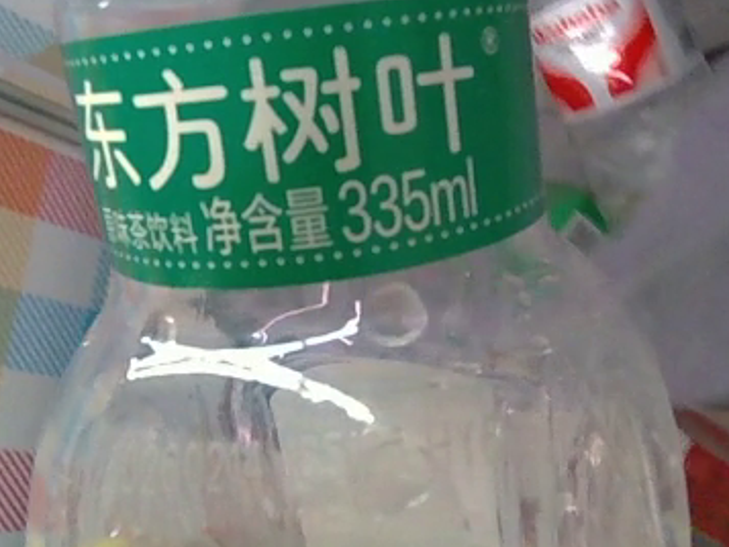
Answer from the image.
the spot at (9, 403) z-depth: 883 mm
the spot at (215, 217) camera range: 71 mm
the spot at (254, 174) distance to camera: 70 mm
